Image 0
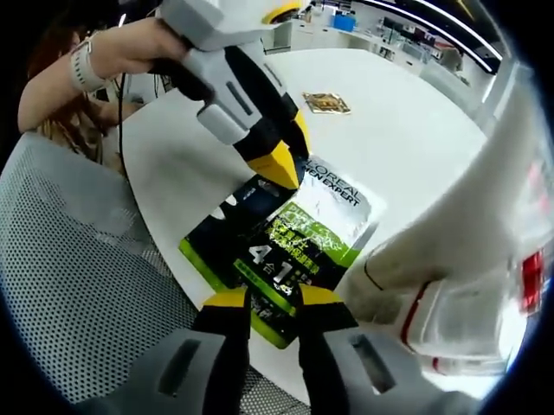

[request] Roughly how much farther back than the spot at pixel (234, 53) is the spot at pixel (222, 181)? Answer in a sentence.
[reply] Depth difference is 73 millimeters.
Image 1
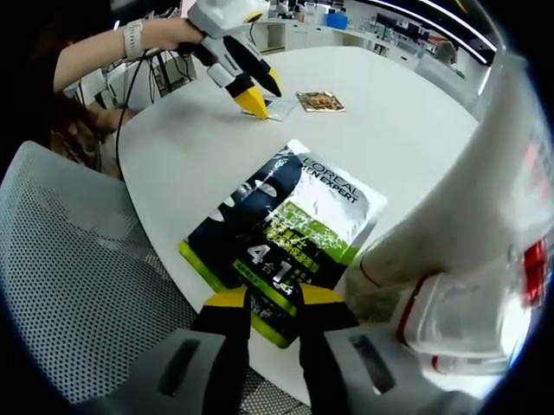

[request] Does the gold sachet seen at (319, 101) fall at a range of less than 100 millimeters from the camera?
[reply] no
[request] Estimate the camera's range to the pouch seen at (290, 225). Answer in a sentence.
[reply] The camera is 143 millimeters from the pouch seen at (290, 225).
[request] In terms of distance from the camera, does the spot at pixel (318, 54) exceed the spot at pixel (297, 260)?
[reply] yes
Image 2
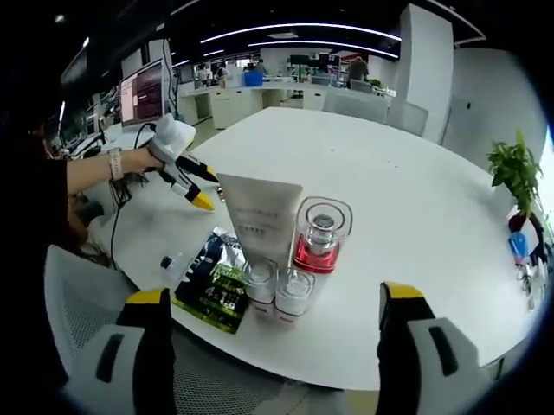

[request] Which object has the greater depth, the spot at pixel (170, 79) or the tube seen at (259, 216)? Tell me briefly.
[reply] Probably the spot at pixel (170, 79).
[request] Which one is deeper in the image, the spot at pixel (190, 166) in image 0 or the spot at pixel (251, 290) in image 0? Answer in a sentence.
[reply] The spot at pixel (190, 166) in image 0 lies farther out.
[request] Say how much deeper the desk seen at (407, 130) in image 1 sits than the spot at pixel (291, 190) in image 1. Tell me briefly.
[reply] Around 60 millimeters deeper.
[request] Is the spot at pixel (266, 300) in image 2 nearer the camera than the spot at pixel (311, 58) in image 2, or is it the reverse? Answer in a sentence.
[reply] The spot at pixel (266, 300) in image 2 is closer to the camera.
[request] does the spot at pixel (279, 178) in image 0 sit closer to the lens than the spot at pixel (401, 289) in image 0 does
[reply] no
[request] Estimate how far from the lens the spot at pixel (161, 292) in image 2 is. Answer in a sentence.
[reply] The camera is 83 millimeters from the spot at pixel (161, 292) in image 2.
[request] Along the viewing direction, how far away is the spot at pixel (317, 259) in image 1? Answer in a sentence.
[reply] The camera is 129 millimeters from the spot at pixel (317, 259) in image 1.
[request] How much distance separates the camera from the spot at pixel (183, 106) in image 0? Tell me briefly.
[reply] Looks like 244 millimeters.
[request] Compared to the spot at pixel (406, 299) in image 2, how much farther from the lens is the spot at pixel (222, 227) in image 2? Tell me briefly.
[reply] By about 259 millimeters.
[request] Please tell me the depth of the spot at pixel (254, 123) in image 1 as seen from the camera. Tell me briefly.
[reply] Roughly 213 millimeters from the viewpoint.
